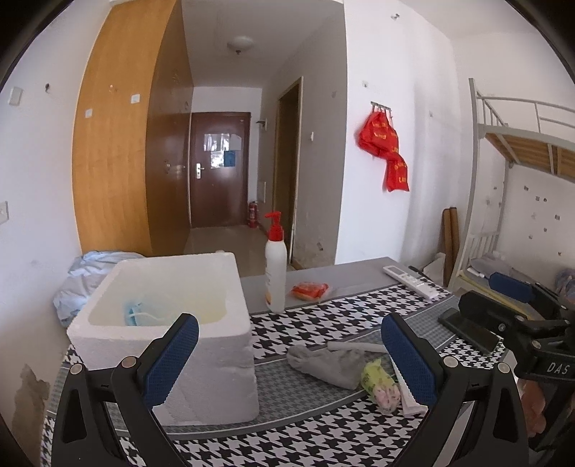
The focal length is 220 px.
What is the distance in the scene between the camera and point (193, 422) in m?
0.19

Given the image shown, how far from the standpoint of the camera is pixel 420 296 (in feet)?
1.64

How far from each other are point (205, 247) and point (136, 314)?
2756 mm

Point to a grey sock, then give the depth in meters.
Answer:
(325, 363), 0.288 meters

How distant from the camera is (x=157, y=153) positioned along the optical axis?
129.9 cm

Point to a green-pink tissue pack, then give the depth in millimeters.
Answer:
(379, 386), 238 millimeters

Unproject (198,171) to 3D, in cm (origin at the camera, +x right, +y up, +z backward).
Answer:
(-152.4, 132.1, -334.8)

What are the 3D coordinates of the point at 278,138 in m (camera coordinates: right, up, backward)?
(-0.135, 1.419, -2.557)

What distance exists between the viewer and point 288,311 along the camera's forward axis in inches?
17.53

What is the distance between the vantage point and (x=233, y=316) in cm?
17.6

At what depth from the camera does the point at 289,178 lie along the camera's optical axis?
277.7cm

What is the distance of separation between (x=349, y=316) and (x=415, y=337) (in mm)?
374

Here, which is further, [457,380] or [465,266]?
[465,266]

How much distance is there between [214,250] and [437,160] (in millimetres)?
2786

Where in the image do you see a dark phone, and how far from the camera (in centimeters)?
(467, 329), 34.0 centimeters

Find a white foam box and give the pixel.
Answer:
(166, 321)

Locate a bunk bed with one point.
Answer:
(521, 151)

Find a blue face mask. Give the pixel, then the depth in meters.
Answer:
[138, 314], 0.237 meters

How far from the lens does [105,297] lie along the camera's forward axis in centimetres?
17.9

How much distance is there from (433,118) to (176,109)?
257.6 centimetres

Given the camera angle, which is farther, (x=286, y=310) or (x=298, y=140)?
(x=298, y=140)

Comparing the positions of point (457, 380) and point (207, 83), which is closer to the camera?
point (457, 380)

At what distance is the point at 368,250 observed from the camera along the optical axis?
5.518 feet
